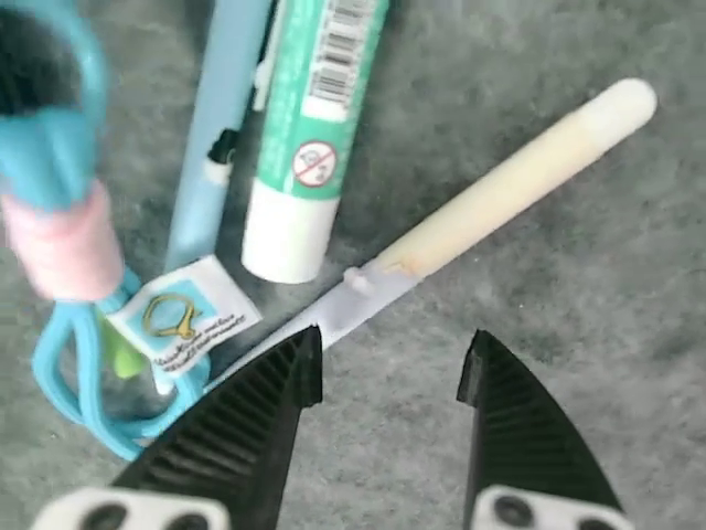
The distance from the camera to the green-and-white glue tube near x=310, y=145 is 10.4 cm.
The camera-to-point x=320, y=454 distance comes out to 16.4 cm.
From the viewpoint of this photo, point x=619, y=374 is 14.4 cm away.
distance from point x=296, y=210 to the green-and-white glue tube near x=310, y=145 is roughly 1.5 cm
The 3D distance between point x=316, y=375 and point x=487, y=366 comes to 4.0 cm.
